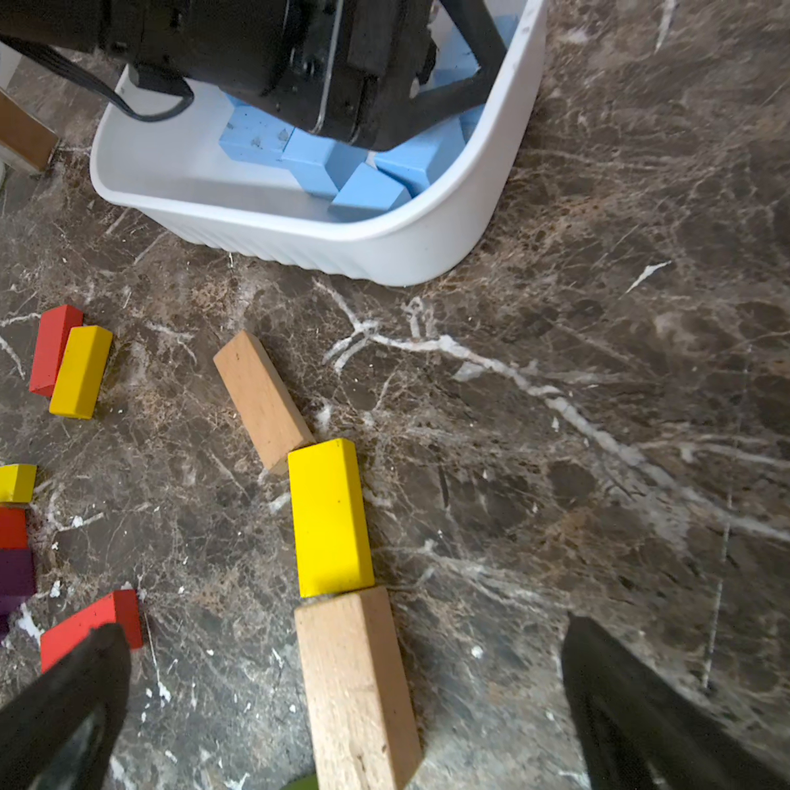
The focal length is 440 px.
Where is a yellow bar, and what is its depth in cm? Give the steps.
Location: (330, 520)
Opposite edges: (293, 522), (364, 512)
Size in the image = √((364 - 293)² + (522 - 512)²) = 72 px
Actual size ≈ 3.3 cm
Distance = focal length × actual size / size in the image = 440 × 3.3 / 72 = 20.2 cm
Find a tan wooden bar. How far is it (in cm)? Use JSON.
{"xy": [358, 683], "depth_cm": 15.7}
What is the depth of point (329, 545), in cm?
19.1
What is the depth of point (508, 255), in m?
0.205
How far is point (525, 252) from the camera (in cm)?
20.2
